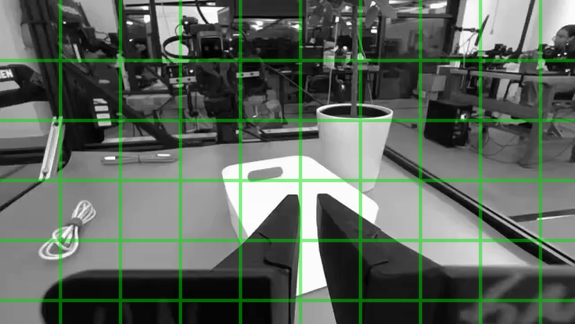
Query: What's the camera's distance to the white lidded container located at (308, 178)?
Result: Estimated at 44.1 cm.
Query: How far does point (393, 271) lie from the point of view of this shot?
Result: Somewhere near 5.7 cm.
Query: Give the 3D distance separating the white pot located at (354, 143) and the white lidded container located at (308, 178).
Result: I'd say 9.7 cm.
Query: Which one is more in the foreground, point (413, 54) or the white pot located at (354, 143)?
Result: The white pot located at (354, 143), it seems.
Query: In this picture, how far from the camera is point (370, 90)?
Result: Around 476.6 cm.
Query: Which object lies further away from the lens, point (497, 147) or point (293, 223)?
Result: It's point (497, 147).
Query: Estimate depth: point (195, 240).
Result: About 38.9 cm from the camera.
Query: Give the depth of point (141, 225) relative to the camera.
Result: Roughly 42.0 cm.
